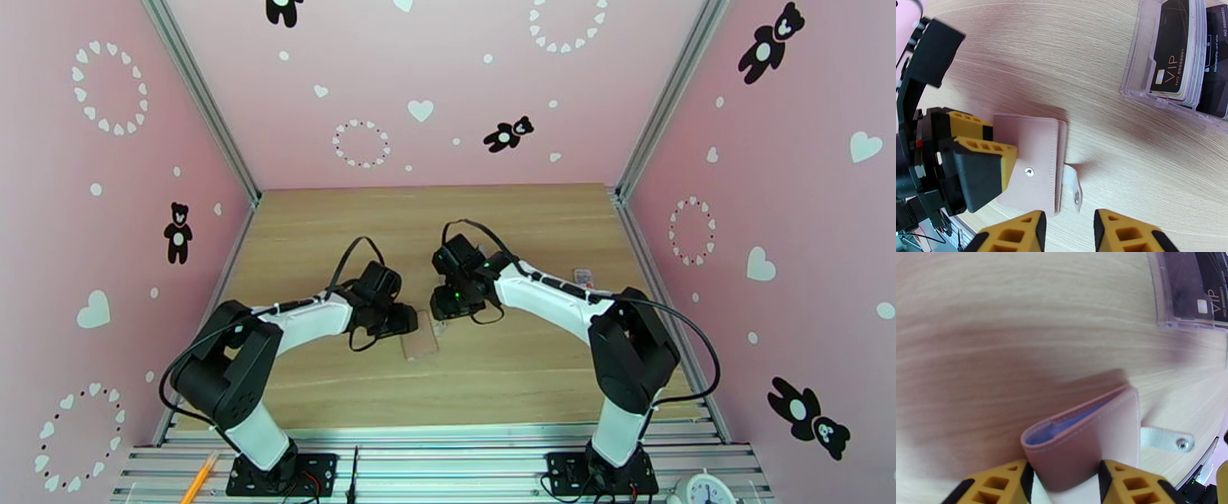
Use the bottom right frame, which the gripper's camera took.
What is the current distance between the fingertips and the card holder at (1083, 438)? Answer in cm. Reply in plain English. The Euclidean distance from the gripper fingertips to the card holder at (1083, 438) is 2.3 cm.
